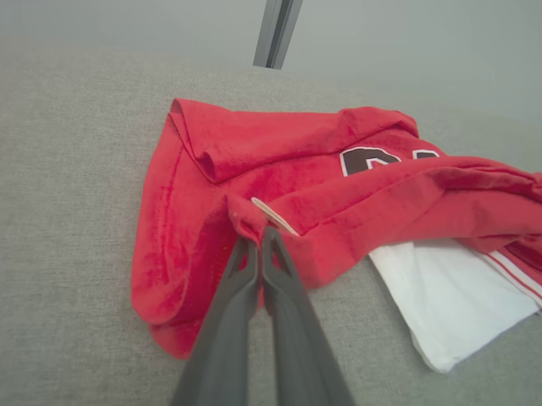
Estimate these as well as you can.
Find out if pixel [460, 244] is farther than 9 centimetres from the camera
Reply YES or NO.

YES

